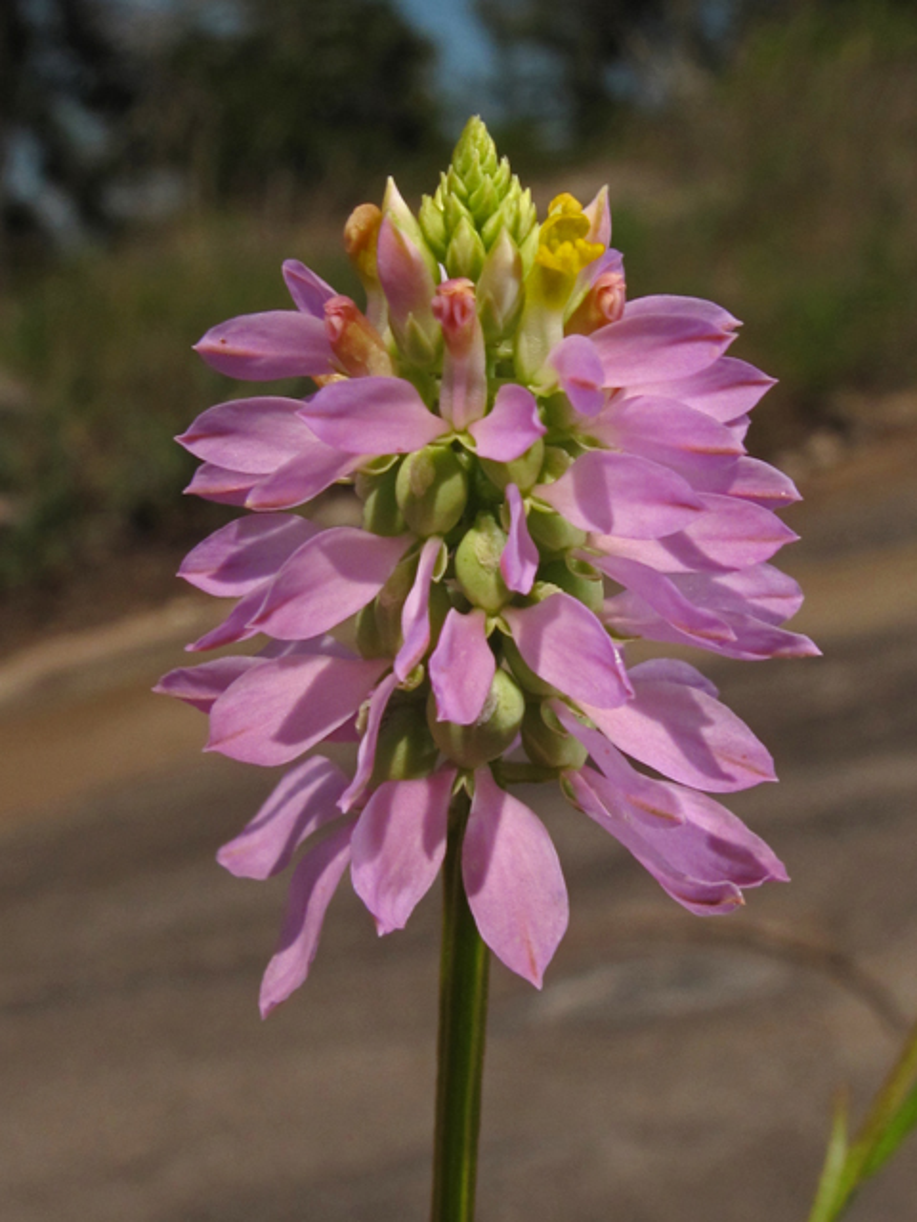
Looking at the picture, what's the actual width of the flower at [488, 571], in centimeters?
Roughly 2 cm.

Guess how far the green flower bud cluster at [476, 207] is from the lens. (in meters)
0.06 m from the camera.

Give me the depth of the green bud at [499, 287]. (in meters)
The camera is 0.06 m from the green bud at [499, 287].

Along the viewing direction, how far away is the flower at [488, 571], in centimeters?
Estimated at 6 cm.

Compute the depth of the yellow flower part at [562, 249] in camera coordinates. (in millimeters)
It's 61 mm away.

